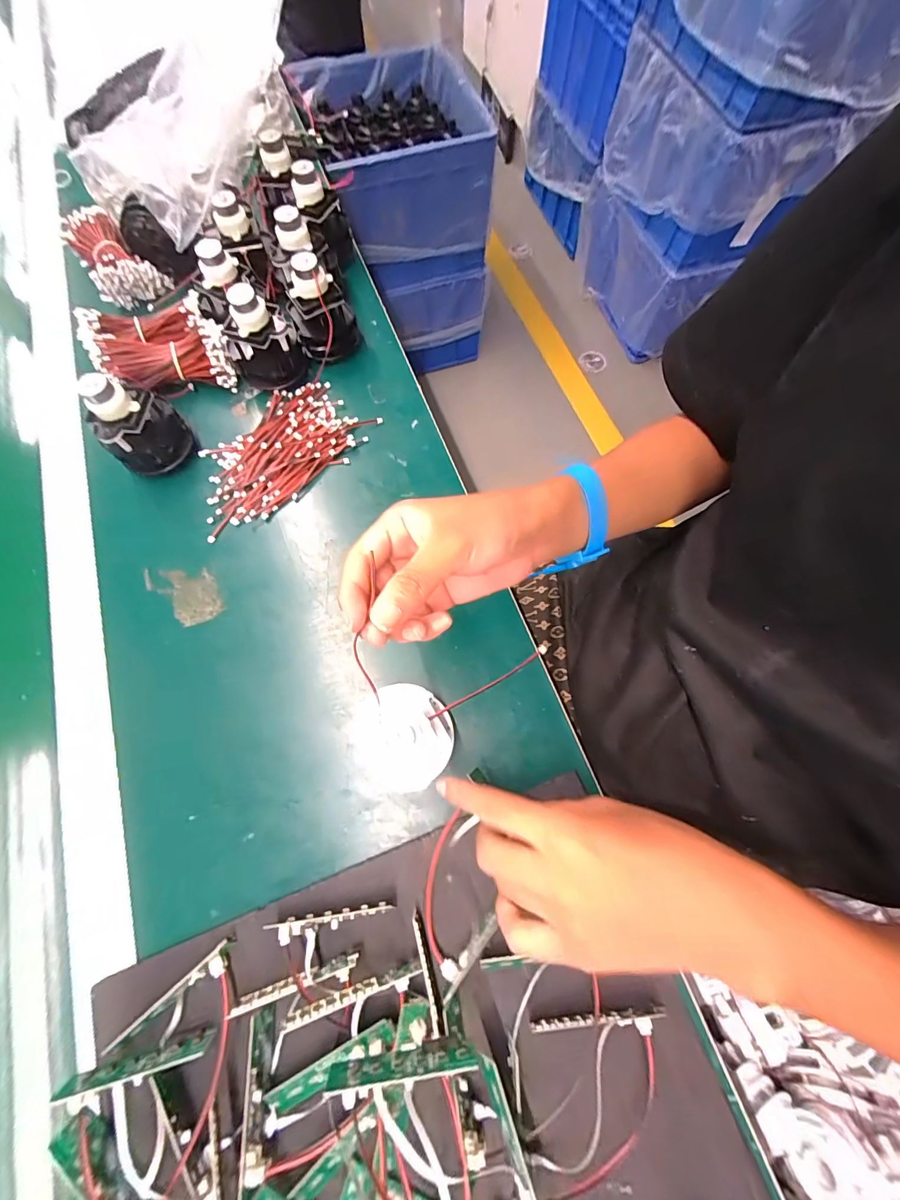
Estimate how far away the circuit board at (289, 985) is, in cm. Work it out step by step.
Endpoints: (230, 1014), (357, 962)
Actual size: about 8.8 cm
Apparent size = sqrt((357 - 230)^2 + (1014 - 962)^2) = 137 px
Focal length: about 410 px
Distance from the camera = focal length * actual size / apparent size = 410 * 8.8 / 137 = 26.3 cm
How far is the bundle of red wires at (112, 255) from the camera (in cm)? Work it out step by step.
Endpoints: (66, 215), (153, 307)
Actual size: about 14.7 cm
Apparent size = sqrt((153 - 66)^2 + (307 - 215)^2) = 127 px
Distance from the camera = focal length * actual size / apparent size = 410 * 14.7 / 127 = 47.5 cm
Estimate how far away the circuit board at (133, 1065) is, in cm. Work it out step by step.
Endpoints: (53, 1096), (212, 1045)
Actual size: about 9.9 cm
Apparent size = sqrt((212 - 53)^2 + (1096 - 1045)^2) = 167 px
Distance from the camera = focal length * actual size / apparent size = 410 * 9.9 / 167 = 24.3 cm
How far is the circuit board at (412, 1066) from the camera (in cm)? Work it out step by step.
Endpoints: (325, 1080), (481, 1053)
Actual size: about 8.8 cm
Apparent size = sqrt((481 - 325)^2 + (1080 - 1053)^2) = 158 px
Distance from the camera = focal length * actual size / apparent size = 410 * 8.8 / 158 = 22.8 cm
